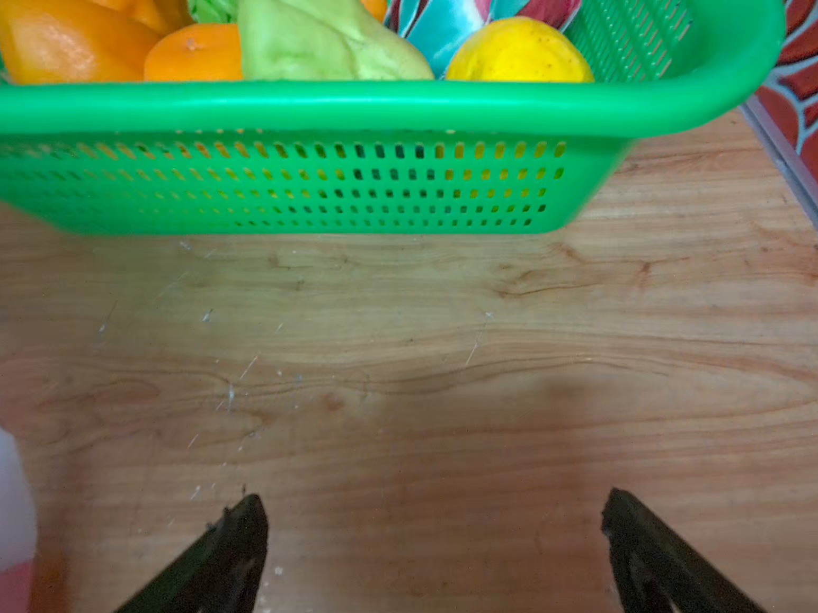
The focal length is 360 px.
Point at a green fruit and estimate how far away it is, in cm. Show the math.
Position in the image: (309, 41)
Opposite edges: (240, 40), (405, 40)
Span in the image = 405 - 240 = 165 px
Real span: about 7.3 cm
Distance from the camera = focal length * real span / span in the image = 360 * 7.3 / 165 = 15.9 cm
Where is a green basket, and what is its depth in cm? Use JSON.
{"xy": [245, 157], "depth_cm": 14.0}
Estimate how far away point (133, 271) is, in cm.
19.1
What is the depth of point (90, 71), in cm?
17.8
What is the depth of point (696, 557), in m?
0.07
